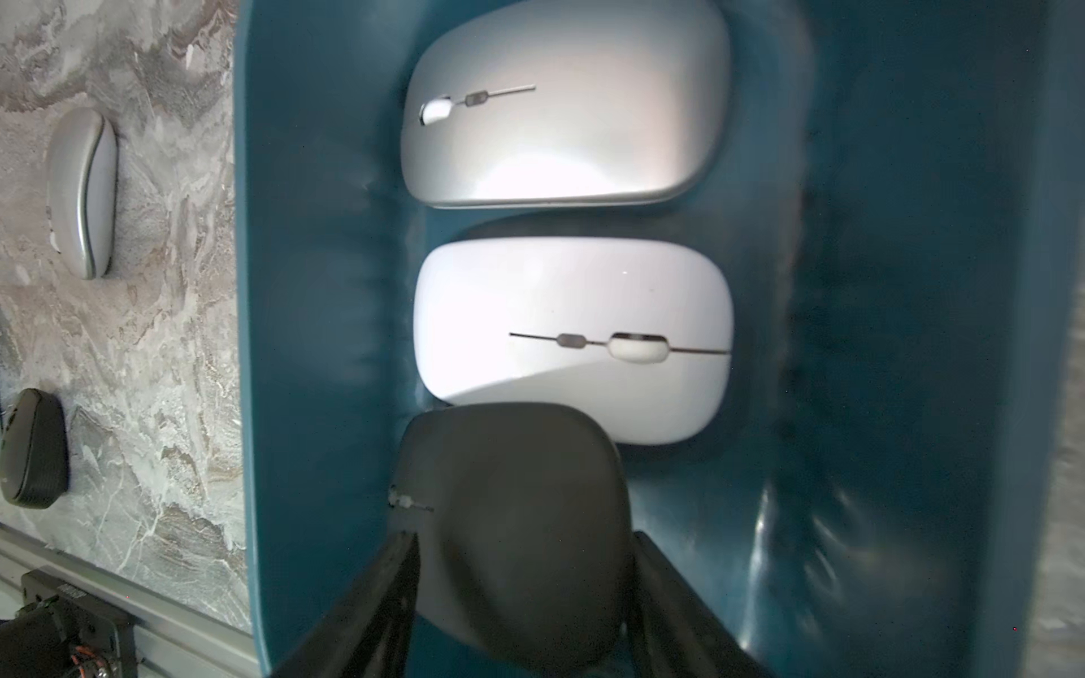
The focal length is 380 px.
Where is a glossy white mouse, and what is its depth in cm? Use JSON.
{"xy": [575, 329], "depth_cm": 11.0}
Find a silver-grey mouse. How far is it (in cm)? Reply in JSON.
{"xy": [563, 111], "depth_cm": 11.0}
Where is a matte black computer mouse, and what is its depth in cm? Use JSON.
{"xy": [516, 482], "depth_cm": 9.4}
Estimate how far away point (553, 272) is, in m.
0.113
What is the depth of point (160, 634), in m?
0.285
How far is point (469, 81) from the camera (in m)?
0.120
